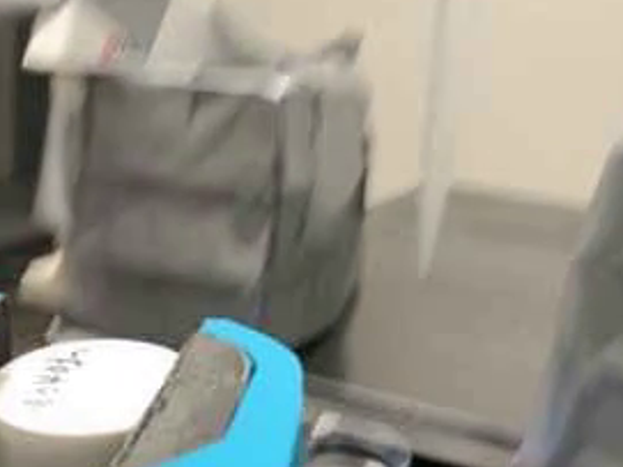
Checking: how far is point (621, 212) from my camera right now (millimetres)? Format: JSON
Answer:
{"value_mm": 291}
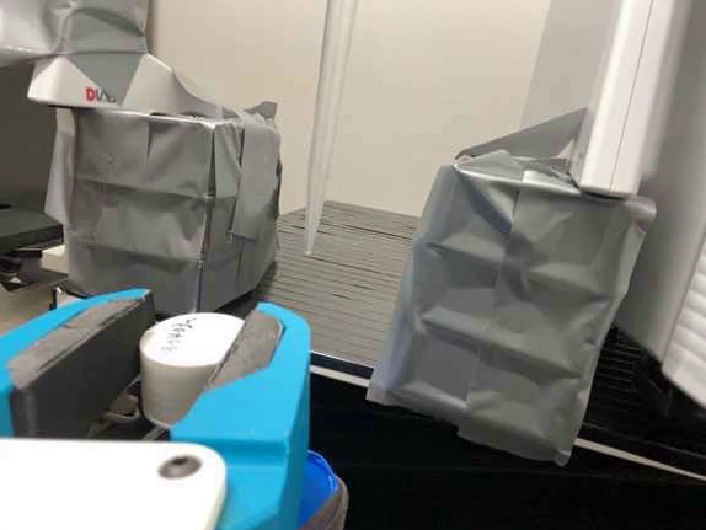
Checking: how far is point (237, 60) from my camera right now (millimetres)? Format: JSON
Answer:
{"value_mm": 803}
